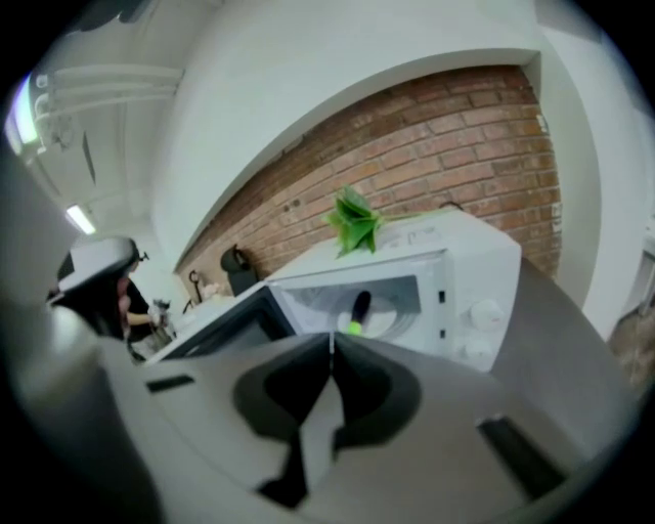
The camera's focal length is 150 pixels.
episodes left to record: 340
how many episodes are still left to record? 340 episodes
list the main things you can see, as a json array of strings ["microwave", "green leafy plant", "brick wall", "gripper", "dark object with a bright green end", "ceiling light"]
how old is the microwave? i can't tell its age from a photo.
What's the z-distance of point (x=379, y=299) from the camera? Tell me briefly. 43.5 centimetres.
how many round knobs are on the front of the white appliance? two knobs
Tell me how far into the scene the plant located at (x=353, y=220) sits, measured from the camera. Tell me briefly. 27.0 centimetres or so.
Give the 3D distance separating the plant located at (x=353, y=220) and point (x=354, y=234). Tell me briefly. Straight line: 3.5 centimetres.
